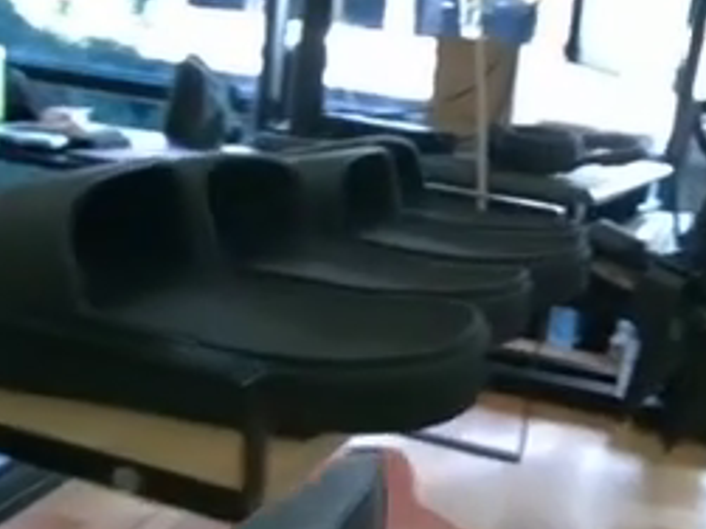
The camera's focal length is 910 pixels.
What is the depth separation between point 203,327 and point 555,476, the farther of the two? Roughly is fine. Around 340 mm
